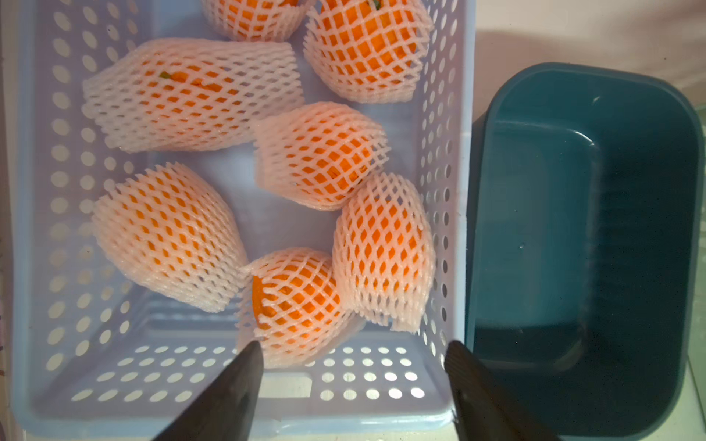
<question>What is the distance that the fingertips are from the light blue basket at pixel 118,354? Answer in centimeters. Roughly is fine. Return JSON.</question>
<answer>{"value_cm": 20}</answer>
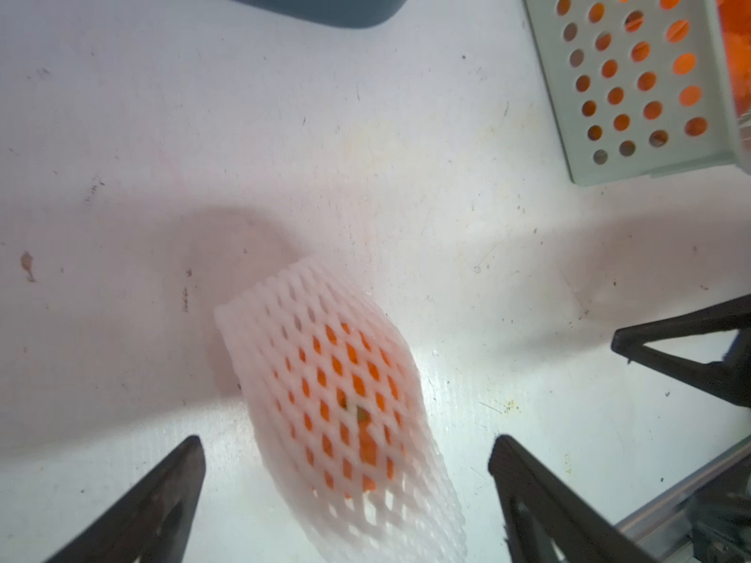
<question>What is the distance that the fingertips are from the basket at pixel 632,59? Answer in centimeters. Roughly is fine. Return JSON.</question>
<answer>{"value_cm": 23}</answer>
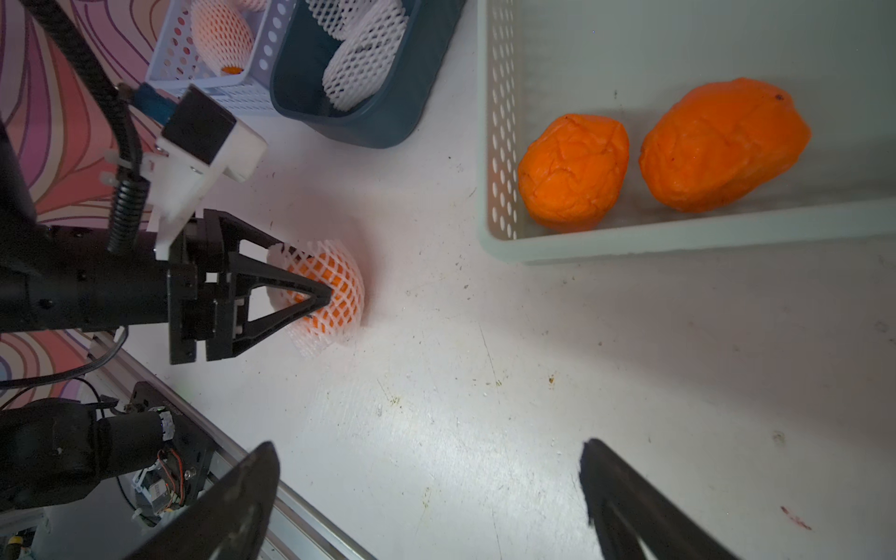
<question>What is the distance that the fingertips are from the dark teal bin at pixel 384,117? Answer in centimeters. Roughly is fine. Return JSON.</question>
<answer>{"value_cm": 26}</answer>
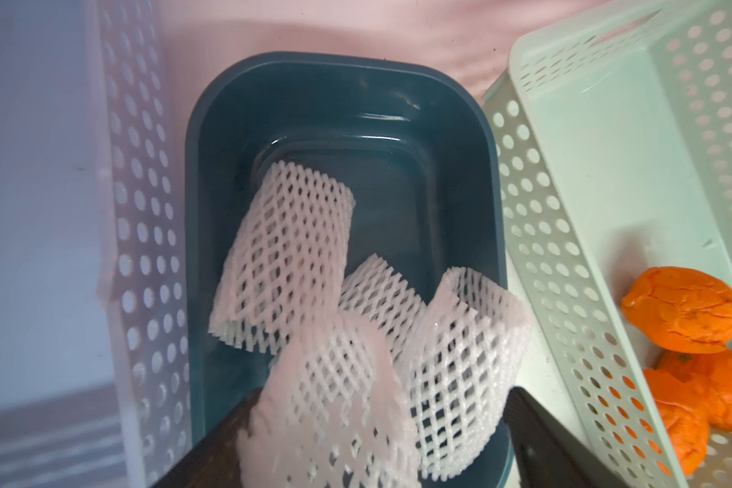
<question>What is the distance that the fingertips are from the dark blue bin at pixel 384,125? Answer in centimeters. Roughly is fine. Return JSON.</question>
<answer>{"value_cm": 17}</answer>
